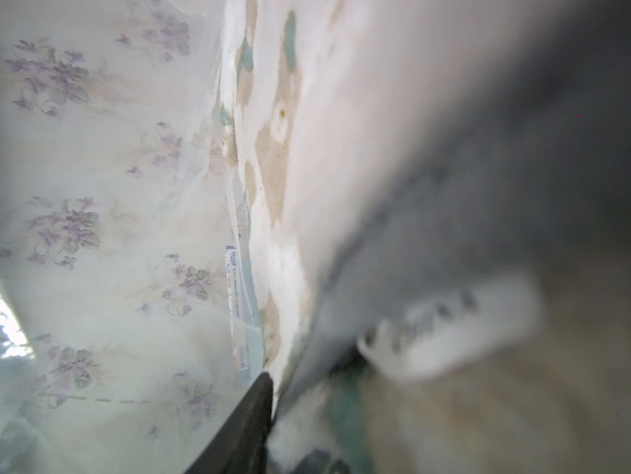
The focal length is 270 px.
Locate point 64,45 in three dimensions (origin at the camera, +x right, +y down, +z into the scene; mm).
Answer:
(-410, -292, 458)

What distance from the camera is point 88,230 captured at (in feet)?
1.53

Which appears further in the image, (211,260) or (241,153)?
(211,260)

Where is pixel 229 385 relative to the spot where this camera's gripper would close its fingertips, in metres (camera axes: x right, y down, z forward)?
(-0.177, 0.227, 0.448)

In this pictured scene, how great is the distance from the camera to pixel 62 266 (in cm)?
45.4

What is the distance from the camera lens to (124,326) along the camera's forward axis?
485mm

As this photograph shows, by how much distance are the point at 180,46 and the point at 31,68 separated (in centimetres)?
22.4

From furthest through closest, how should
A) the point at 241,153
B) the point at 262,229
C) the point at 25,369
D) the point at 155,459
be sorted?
the point at 155,459, the point at 25,369, the point at 241,153, the point at 262,229

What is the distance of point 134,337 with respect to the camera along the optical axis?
490 millimetres

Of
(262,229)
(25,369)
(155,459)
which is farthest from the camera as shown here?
(155,459)

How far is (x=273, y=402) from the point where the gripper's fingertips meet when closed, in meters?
0.02

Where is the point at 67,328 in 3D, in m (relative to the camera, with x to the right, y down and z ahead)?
(-0.401, 0.138, 0.456)

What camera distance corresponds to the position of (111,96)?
0.48 metres

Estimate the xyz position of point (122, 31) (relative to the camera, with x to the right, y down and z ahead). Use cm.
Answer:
(-34.0, -33.9, 48.8)

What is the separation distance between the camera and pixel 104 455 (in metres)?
0.47

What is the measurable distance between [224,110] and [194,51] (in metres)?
0.39

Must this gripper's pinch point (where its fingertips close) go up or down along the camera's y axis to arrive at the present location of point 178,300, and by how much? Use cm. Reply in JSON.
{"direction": "down", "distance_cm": 6.2}

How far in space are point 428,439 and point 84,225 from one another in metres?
0.58

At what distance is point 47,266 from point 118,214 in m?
0.12

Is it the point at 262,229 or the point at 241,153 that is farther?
the point at 241,153

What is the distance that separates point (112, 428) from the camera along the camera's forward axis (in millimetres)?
476

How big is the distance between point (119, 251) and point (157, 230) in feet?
0.21

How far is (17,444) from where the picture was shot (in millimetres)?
430

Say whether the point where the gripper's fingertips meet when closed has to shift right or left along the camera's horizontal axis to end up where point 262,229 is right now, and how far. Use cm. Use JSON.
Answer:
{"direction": "left", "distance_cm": 3.8}

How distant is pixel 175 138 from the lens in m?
0.52

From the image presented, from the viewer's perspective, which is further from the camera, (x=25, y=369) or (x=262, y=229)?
(x=25, y=369)

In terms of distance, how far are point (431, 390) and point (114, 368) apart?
586 millimetres
